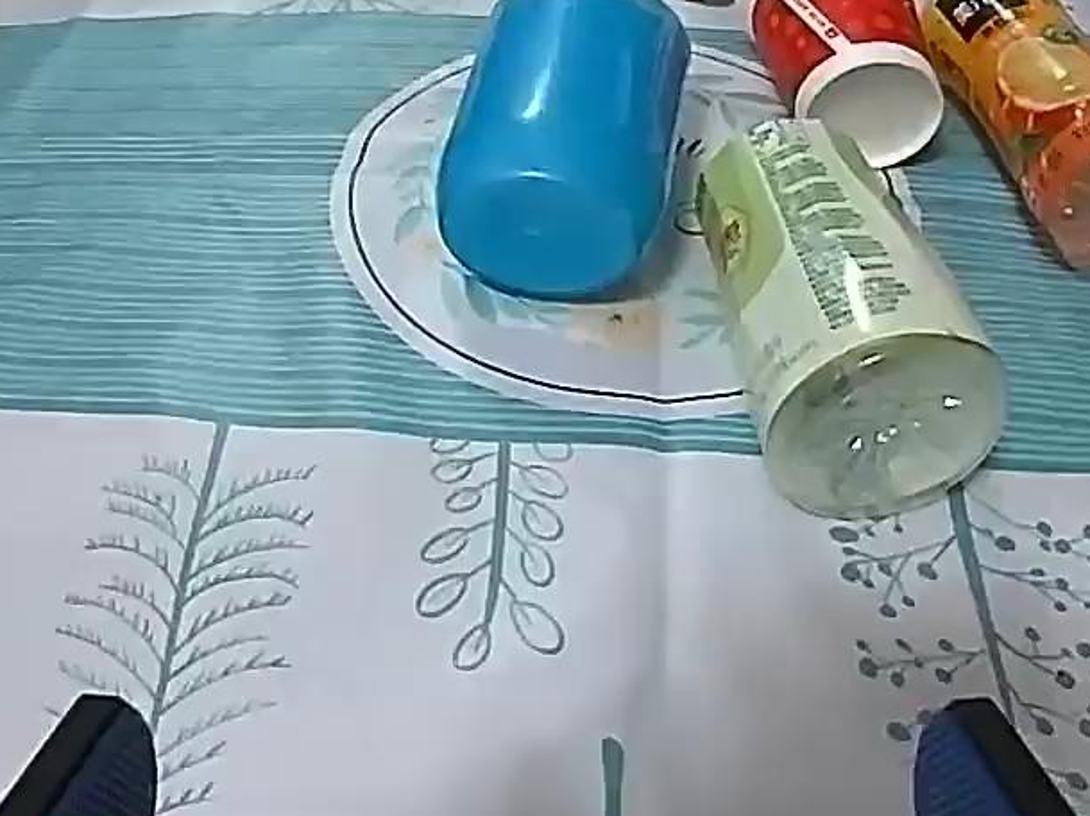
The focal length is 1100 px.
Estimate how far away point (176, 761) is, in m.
0.24
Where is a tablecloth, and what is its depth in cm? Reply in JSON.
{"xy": [351, 641], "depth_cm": 26.6}
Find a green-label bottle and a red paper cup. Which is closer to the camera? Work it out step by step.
Green-label bottle: at (861, 310), depth ≈ 25.0 cm
Red paper cup: at (843, 36), depth ≈ 35.1 cm
Comparison: 25.0 < 35.1
Answer: green-label bottle
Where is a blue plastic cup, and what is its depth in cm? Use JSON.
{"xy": [566, 135], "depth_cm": 30.7}
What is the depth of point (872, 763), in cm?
24.5
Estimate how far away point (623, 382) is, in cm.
31.9
